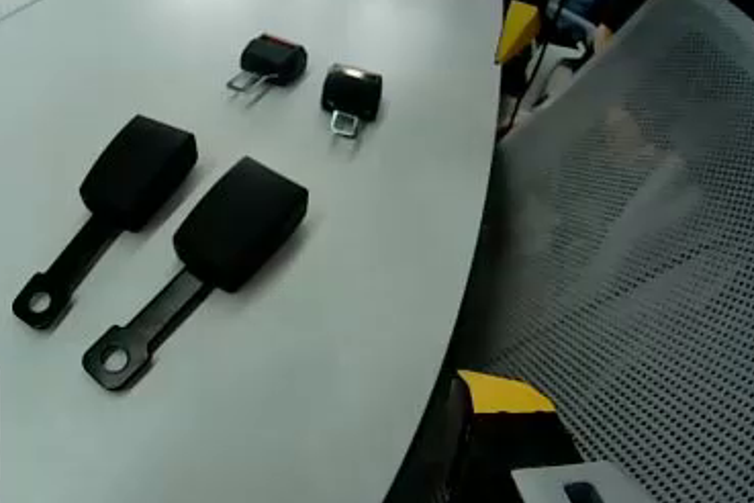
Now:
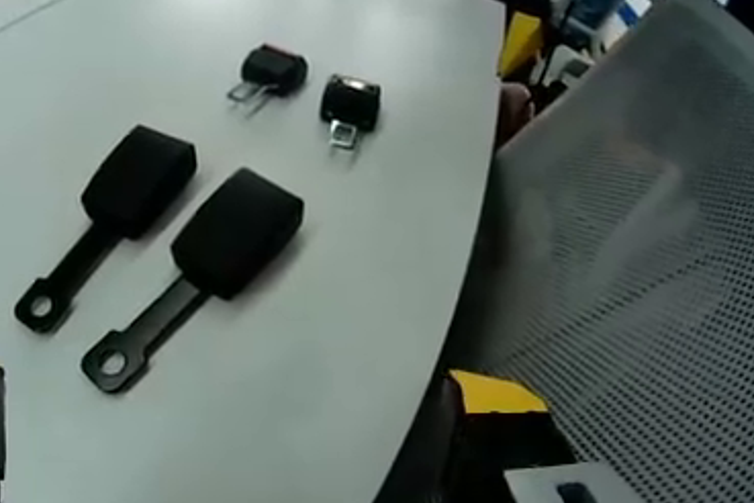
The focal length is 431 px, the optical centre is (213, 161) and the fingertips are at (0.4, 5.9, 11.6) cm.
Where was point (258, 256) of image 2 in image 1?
[262, 248]
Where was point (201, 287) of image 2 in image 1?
[204, 280]
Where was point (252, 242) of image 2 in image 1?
[255, 233]
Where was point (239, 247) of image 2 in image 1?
[243, 239]
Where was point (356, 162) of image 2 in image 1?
[358, 151]
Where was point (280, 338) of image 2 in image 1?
[286, 331]
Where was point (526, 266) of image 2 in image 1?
[527, 259]
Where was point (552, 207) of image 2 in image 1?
[554, 196]
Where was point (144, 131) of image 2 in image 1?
[143, 121]
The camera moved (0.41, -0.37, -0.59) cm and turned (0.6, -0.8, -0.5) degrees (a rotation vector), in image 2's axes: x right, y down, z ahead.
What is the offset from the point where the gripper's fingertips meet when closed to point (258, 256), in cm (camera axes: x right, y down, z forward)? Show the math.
Same point in image 1: (262, 248)
Lens distortion: small
With the camera's turn undone = (262, 248) rotated by (-0.6, 0.8, 0.5) degrees = (267, 253)
Shift in x = 267 - 258 = 9 px, too small to triangulate
Depth: about 22.9 cm
Right of the camera: about 2.4 cm
Down from the camera: about 5.2 cm
From the fingertips = (right, down, depth) - fingertips = (2.4, 5.2, 22.9) - (0.4, 5.9, 11.6) = (2.0, -0.7, 11.3) cm
Would the fingertips close on that exact spot? no
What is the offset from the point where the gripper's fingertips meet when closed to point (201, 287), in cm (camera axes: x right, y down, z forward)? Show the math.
Same point in image 1: (204, 280)
Lens distortion: small
With the camera's turn undone = (204, 280) rotated by (-0.6, 0.8, 0.5) degrees = (209, 285)
Shift in x = 209 - 201 = 8 px, too small to triangulate
Depth: about 23.0 cm
Right of the camera: about -0.7 cm
Down from the camera: about 6.9 cm
From the fingertips = (right, down, depth) - fingertips = (-0.7, 6.9, 23.0) - (0.4, 5.9, 11.6) = (-1.1, 1.0, 11.4) cm
Would the fingertips close on that exact spot? no
